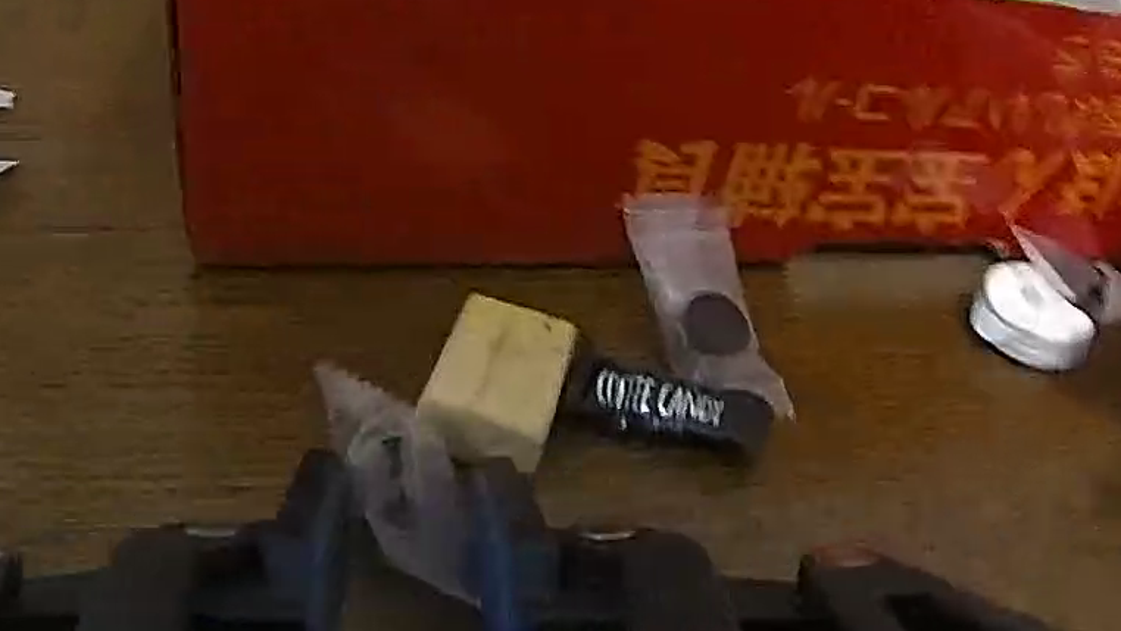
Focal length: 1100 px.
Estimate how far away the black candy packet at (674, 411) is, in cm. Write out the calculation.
True span ≈ 3.7 cm
Endpoints: (566, 386), (767, 434)
Apparent span = sqrt((767 - 566)^2 + (434 - 386)^2) = 207 px
Depth = focal length * true span / apparent span = 1100 * 3.7 / 207 = 19.7 cm
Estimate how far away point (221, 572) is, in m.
0.098
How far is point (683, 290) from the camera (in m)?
0.205
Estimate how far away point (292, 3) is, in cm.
18.2
